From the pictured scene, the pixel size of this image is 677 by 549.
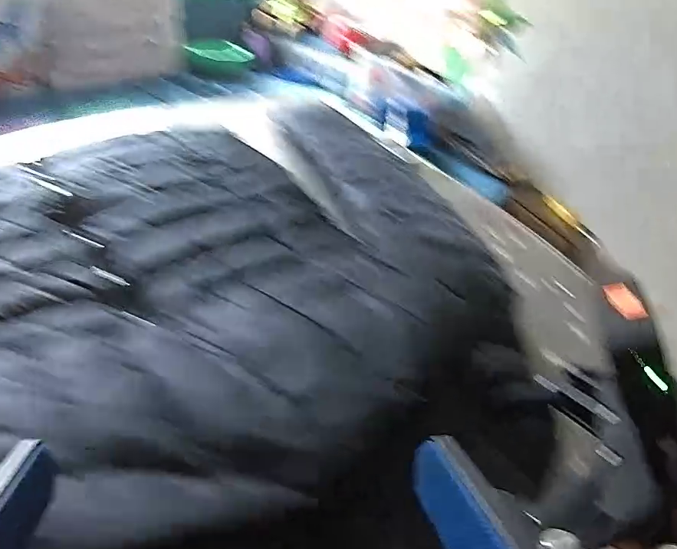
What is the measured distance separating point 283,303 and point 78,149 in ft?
1.04

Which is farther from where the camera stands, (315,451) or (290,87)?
(290,87)

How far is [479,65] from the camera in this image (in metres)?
1.76

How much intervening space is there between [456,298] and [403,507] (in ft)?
0.65

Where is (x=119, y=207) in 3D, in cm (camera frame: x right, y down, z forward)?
(-19.7, -6.5, 39.2)

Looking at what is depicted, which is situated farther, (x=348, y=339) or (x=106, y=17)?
(x=106, y=17)

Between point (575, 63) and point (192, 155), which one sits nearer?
point (192, 155)

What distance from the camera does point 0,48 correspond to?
1.31 m

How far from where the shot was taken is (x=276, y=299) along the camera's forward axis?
0.35 m

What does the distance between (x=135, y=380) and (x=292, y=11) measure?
2535 mm

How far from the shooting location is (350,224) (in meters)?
0.48

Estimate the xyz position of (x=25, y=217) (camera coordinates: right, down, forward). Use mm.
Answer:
(-270, -55, 341)

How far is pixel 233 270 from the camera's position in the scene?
36.7 centimetres

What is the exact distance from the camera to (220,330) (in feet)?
1.03

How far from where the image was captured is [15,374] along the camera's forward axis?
23.1 cm

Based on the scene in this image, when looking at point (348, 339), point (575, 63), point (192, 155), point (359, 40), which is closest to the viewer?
point (348, 339)

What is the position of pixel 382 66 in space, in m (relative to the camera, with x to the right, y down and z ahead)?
(0.227, -0.904, 1.909)

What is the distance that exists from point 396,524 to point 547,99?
177.0 cm

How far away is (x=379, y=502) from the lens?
28.2 cm

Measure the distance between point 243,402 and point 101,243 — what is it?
0.630 feet

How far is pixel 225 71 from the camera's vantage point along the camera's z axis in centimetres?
207.5

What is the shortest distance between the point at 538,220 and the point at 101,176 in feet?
5.00

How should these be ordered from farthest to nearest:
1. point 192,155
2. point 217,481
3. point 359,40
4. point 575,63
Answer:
point 359,40, point 575,63, point 192,155, point 217,481
